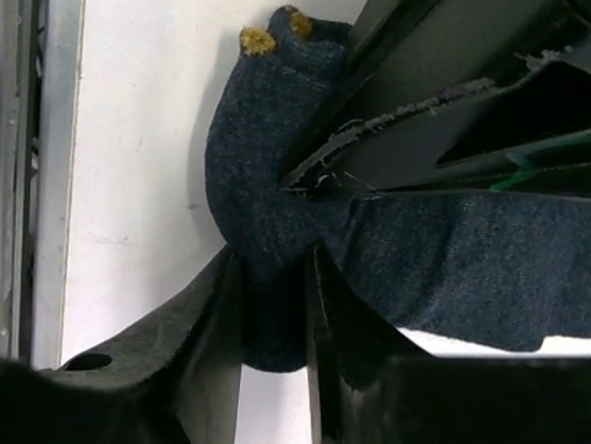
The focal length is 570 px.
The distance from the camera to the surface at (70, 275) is 15.4 centimeters.
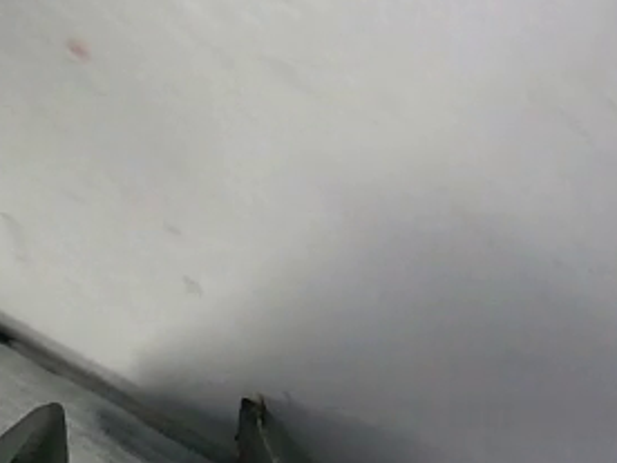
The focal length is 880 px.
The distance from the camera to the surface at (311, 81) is 11.2 centimeters.
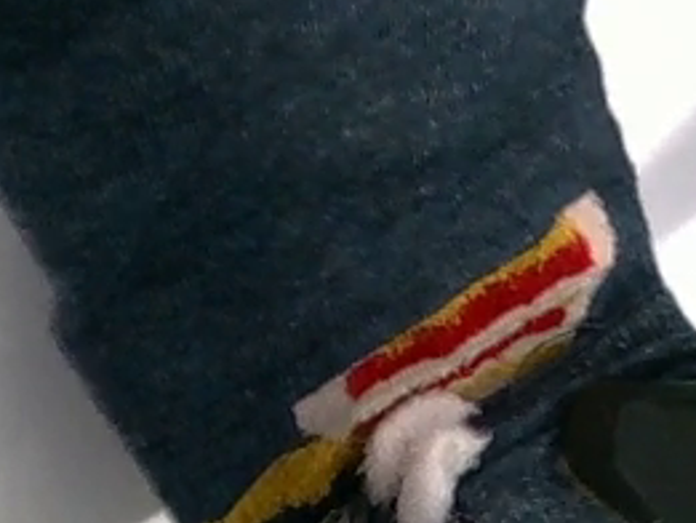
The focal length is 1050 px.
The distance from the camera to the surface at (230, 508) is 13.5 centimeters.
